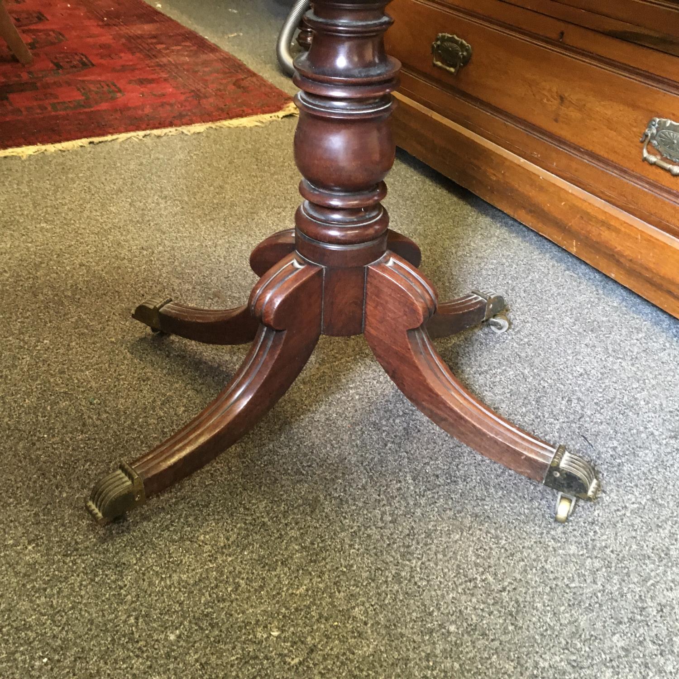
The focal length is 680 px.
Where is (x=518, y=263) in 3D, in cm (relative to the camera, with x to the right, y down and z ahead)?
(32, -14, 121)

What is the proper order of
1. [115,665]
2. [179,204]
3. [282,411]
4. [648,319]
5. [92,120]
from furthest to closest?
[92,120] → [179,204] → [648,319] → [282,411] → [115,665]

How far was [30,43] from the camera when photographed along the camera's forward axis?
6.94ft

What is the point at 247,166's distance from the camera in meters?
1.49

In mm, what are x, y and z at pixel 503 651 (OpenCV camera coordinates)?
(150, 285, 619)

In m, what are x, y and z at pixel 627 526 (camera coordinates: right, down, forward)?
(0.32, 0.21, 0.74)

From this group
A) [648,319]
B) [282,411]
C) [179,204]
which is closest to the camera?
[282,411]

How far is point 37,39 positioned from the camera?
2.15 m

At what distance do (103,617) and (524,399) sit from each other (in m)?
0.57

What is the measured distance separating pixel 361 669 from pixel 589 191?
849 millimetres

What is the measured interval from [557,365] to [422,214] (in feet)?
1.62

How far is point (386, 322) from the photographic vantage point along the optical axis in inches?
29.3

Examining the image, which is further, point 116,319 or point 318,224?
point 116,319

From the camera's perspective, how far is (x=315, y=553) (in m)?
0.69

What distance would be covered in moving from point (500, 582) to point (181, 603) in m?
0.31

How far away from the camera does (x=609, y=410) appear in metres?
0.90

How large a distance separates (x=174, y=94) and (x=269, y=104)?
0.27 metres

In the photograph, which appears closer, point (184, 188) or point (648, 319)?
point (648, 319)

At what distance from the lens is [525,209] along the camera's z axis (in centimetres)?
125

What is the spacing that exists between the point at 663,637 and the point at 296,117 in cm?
143

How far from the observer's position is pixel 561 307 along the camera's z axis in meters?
1.11

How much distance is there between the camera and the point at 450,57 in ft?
4.18

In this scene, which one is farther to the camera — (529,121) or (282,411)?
(529,121)
